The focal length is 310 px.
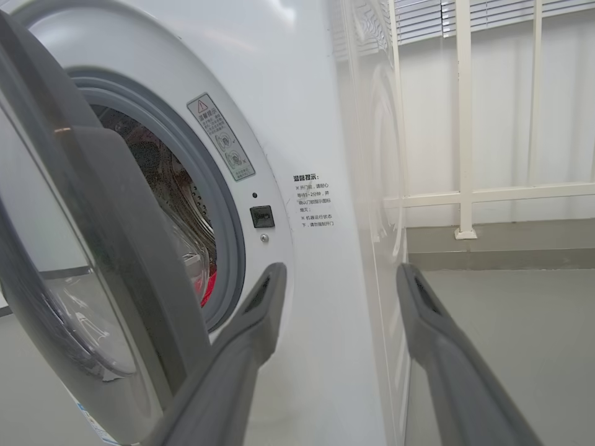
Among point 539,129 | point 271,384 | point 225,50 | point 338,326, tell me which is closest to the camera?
point 225,50

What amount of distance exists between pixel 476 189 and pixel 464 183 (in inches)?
4.32

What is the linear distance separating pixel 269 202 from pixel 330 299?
11.1 cm

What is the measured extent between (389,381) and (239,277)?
22.0 centimetres

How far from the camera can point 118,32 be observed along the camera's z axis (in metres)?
0.30

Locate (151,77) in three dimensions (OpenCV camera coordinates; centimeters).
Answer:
(-13.5, -13.5, 30.5)

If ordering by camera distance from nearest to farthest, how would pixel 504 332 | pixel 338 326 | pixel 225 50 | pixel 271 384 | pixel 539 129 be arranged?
1. pixel 225 50
2. pixel 338 326
3. pixel 271 384
4. pixel 504 332
5. pixel 539 129

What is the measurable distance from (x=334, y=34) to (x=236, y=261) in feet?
0.76

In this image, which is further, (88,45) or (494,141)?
(494,141)

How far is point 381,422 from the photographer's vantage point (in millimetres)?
319

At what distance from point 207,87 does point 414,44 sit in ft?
3.38

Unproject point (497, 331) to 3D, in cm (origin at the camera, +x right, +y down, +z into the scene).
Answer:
(50.4, 27.3, 70.1)

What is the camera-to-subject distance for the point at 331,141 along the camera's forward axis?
0.24 metres

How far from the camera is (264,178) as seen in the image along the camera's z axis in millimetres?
295

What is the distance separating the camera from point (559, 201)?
104.9 cm

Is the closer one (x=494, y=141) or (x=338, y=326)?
(x=338, y=326)

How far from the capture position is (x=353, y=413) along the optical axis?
328 millimetres

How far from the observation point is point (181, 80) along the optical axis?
29.4cm

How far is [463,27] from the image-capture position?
0.92 metres

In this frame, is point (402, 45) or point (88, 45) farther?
point (402, 45)

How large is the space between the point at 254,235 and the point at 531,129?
1109mm

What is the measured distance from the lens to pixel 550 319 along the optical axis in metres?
0.69

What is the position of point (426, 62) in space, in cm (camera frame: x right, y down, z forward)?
(44.3, -55.8, 104.8)
